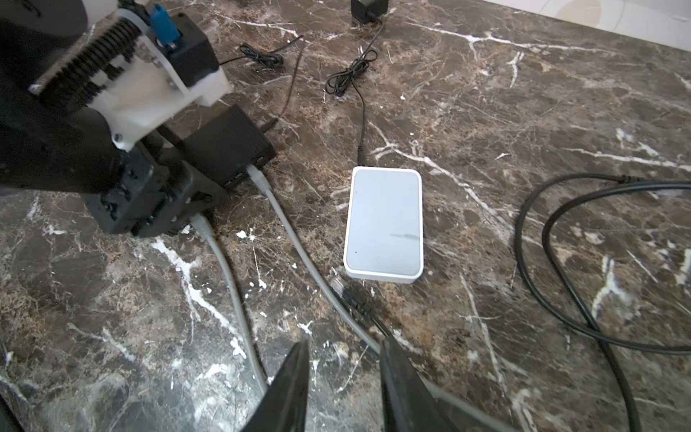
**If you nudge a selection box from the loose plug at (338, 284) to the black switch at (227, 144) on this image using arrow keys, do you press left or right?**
left

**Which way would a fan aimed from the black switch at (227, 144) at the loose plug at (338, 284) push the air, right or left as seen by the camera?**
right

